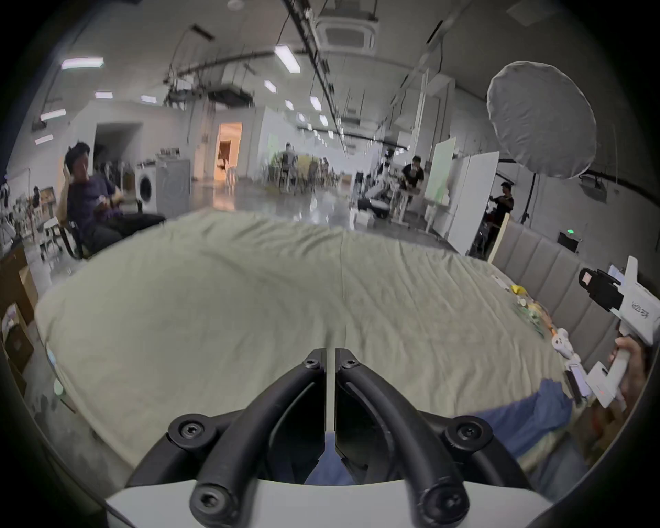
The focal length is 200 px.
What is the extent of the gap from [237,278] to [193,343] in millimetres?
225

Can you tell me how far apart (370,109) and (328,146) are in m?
2.303

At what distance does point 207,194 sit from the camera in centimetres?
404.1

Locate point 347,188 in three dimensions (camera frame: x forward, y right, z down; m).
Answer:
(6.659, 0.599, -2.731)

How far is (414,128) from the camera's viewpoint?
4902mm

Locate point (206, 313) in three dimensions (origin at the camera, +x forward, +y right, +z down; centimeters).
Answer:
(34.0, -25.2, 9.9)

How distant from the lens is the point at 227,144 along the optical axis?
5.671 m

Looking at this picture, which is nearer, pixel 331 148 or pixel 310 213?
pixel 310 213

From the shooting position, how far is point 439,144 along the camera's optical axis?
3578 mm

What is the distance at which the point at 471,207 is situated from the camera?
2.538 meters

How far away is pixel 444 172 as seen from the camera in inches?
131.78

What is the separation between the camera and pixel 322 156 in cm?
650.7

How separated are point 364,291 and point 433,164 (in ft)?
15.698

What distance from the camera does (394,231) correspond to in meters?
3.325

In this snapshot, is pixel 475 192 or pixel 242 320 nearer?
pixel 242 320

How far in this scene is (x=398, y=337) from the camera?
1.278 ft

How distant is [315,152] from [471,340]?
299.89 inches

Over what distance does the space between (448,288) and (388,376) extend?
493 millimetres

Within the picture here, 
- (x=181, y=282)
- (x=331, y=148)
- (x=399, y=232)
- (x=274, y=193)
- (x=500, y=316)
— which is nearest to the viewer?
(x=181, y=282)

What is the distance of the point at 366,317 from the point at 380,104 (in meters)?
8.397

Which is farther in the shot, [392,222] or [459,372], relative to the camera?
[392,222]

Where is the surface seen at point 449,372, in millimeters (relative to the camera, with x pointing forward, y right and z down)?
(311, 241, 218)

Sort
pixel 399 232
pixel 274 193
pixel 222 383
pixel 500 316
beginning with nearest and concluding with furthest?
pixel 222 383
pixel 500 316
pixel 399 232
pixel 274 193
